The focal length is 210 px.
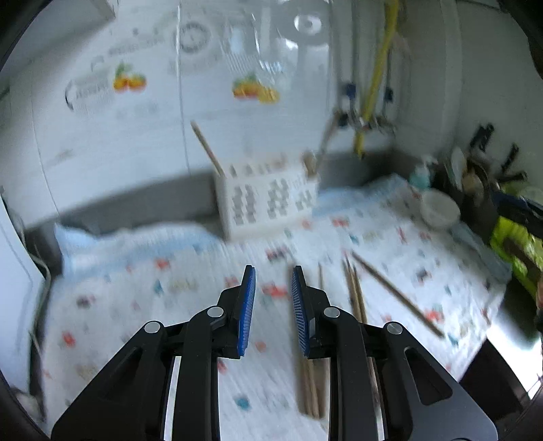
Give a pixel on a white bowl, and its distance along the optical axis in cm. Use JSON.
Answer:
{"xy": [439, 209], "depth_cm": 44.9}

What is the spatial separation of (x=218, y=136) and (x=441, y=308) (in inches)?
20.61

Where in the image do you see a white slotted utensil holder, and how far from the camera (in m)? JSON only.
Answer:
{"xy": [268, 202], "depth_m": 0.361}

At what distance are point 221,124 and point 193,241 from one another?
0.762 feet

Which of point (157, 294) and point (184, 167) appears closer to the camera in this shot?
point (157, 294)

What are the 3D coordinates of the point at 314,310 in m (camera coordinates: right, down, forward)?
(0.017, 0.038, 0.081)

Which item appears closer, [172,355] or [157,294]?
[172,355]

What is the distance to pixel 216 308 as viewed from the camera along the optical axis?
0.269 feet

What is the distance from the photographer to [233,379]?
191 millimetres

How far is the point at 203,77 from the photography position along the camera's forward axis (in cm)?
29.9

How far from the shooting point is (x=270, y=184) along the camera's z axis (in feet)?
1.107

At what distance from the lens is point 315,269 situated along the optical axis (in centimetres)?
34.0

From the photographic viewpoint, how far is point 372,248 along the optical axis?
38.2cm

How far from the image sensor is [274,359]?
0.216m

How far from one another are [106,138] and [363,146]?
2.120ft

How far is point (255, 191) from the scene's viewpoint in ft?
1.098

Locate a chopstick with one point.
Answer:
(208, 149)

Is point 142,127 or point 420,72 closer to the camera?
point 142,127

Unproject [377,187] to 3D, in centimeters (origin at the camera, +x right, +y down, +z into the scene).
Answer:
(30.8, -9.5, 56.3)

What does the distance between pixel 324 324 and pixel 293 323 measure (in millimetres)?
211
